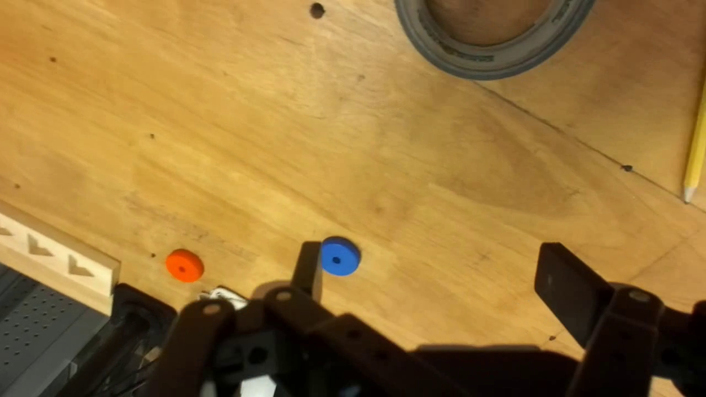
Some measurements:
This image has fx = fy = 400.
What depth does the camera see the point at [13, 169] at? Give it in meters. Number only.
0.41
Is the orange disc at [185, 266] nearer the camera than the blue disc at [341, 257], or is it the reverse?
blue disc
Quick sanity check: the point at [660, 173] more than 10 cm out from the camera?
Yes.
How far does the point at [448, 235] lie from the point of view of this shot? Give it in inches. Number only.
13
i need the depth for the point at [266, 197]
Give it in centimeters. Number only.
35
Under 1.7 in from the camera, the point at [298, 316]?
No.
